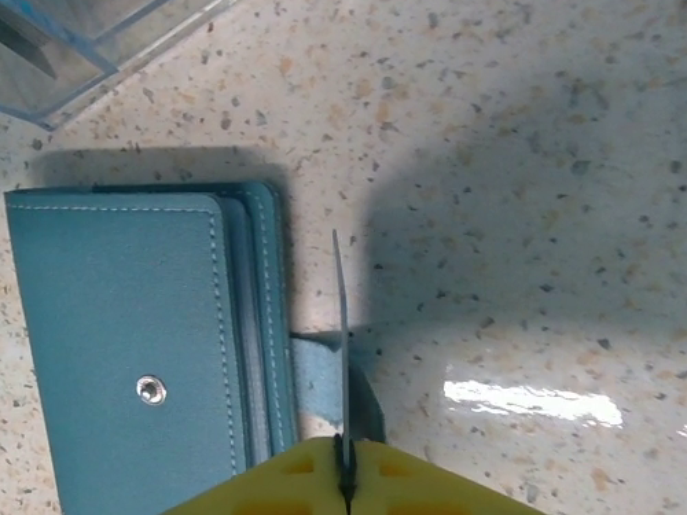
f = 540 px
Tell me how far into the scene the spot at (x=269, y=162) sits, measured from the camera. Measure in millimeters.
136 millimeters
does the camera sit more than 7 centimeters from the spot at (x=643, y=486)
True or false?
true
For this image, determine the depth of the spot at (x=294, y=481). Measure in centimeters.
7.4 centimeters
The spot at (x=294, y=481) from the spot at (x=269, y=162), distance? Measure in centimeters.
8.3 centimeters
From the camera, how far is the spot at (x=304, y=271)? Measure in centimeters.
13.9 centimeters
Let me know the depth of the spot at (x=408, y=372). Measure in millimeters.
136 millimeters
